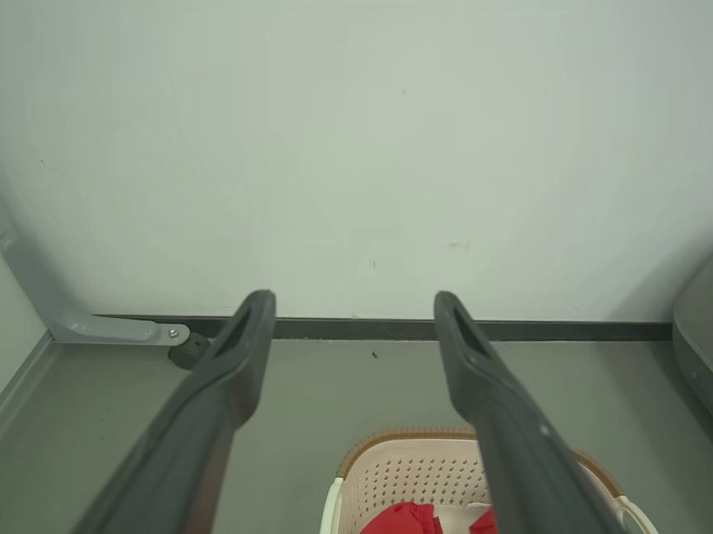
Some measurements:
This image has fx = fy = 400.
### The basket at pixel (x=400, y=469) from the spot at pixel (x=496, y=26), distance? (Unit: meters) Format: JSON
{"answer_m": 0.490}

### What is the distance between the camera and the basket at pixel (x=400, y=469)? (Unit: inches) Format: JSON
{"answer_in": 17.1}

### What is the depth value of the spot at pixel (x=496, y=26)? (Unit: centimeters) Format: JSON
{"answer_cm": 42.2}

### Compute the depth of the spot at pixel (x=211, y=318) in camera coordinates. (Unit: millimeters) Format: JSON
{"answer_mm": 656}

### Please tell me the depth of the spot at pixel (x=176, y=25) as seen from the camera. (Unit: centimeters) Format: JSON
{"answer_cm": 40.8}

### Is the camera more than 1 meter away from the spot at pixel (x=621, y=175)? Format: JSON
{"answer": false}

